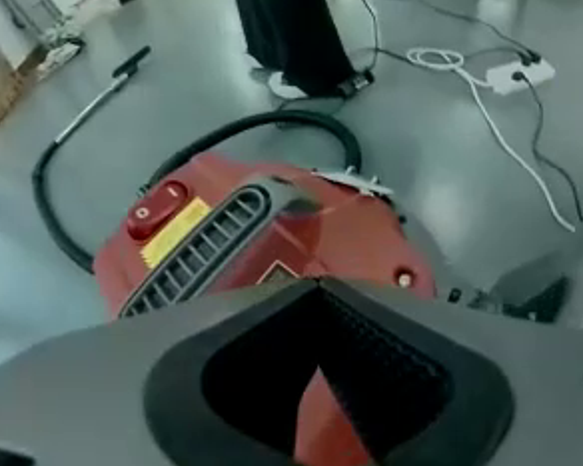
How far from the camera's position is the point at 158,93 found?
46.98 inches

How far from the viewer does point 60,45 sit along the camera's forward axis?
2.113 metres

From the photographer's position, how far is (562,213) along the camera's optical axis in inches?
20.36

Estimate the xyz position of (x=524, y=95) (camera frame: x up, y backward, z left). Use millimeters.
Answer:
(361, -677, -689)

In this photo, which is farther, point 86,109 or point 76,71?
point 76,71

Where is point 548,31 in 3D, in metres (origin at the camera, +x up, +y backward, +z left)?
(0.715, -0.762, -1.022)

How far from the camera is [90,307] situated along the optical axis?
741mm

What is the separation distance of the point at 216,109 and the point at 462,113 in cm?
82.6

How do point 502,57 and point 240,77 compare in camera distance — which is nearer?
point 502,57

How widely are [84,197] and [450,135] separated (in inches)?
46.00

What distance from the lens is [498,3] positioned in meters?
0.929

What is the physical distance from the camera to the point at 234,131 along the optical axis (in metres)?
0.815

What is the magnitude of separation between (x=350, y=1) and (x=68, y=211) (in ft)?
5.246

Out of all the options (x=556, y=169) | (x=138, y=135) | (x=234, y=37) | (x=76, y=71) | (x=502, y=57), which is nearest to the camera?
(x=556, y=169)

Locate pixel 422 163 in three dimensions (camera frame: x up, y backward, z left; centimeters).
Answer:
(15.8, -68.5, -31.9)

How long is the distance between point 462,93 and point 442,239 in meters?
0.493

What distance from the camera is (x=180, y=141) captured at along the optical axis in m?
0.975

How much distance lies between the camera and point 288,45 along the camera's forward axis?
775mm

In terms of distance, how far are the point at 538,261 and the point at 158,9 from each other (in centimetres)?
292.9

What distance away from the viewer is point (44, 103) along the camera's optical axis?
5.035 feet

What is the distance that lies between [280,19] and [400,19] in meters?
0.681

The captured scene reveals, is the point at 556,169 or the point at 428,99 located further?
the point at 428,99

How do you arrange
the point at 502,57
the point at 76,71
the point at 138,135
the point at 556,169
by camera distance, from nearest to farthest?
the point at 556,169
the point at 502,57
the point at 138,135
the point at 76,71
